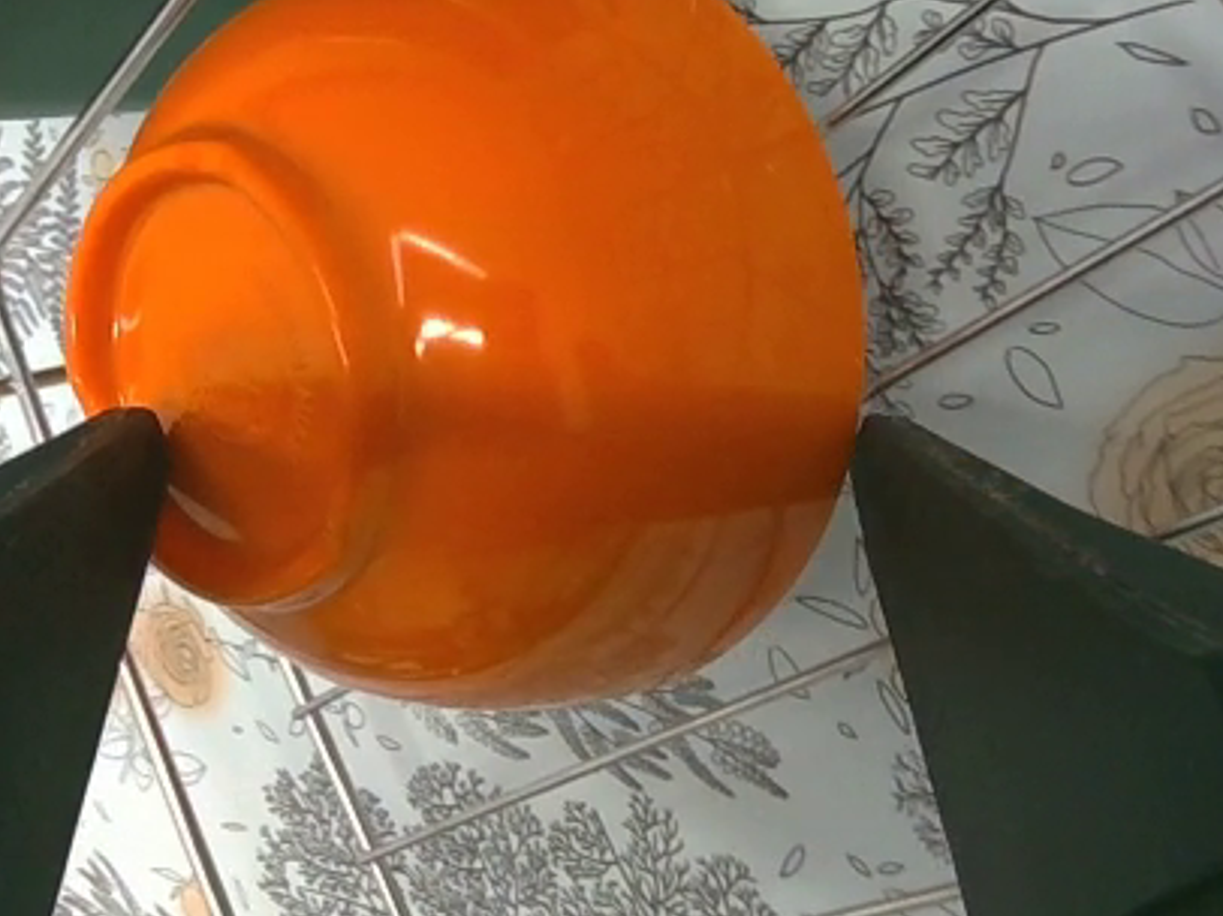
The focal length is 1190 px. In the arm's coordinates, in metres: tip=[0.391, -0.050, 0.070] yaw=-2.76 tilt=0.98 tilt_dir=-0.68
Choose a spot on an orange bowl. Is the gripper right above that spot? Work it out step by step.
Orange bowl: at (483, 290)
Going straight down, the gripper lands at: (507, 442)
Gap right in the picture ≈ 0.018 m, ignoring height (the point only appears left of the landing spot because of the viewpoint)
Gap up in the picture ≈ 0.022 m
Picture right, in the arm's axes = (cos(yaw), sin(yaw)) = (cos(-2.76), sin(-2.76)) = (-0.928, -0.372)
Picture up, in the arm's axes = (-sin(yaw), cos(yaw)) = (0.372, -0.928)
Move = gap right × picture right + gap up × picture up = 0.018 × (-0.928, -0.372) + 0.022 × (0.372, -0.928) = (-0.009, -0.027) m
Goal = tip + move = (0.391, -0.050) + (-0.009, -0.027) = (0.382, -0.077) m
Distance to move = √((-0.009)² + (-0.027)²) = 0.028 m
Lined up (within 0.02 m)? 0.028 ≥ 0.02, so no
